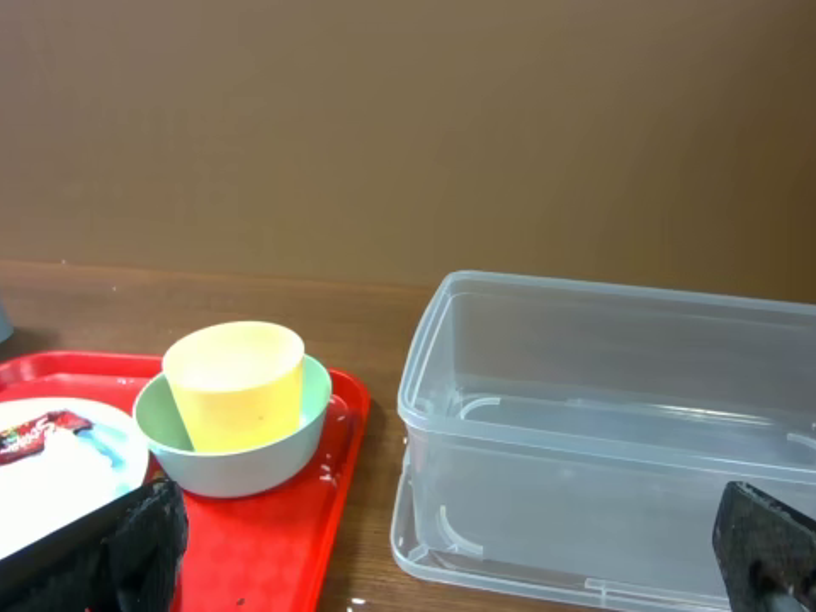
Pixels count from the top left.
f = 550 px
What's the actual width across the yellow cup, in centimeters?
6.7
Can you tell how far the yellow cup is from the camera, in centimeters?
32.0
